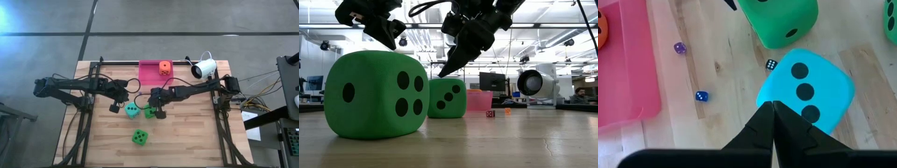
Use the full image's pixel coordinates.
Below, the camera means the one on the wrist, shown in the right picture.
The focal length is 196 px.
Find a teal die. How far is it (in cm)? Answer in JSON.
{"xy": [808, 90], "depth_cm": 18.7}
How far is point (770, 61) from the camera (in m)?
0.268
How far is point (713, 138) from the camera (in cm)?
27.5
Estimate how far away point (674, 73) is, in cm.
30.9
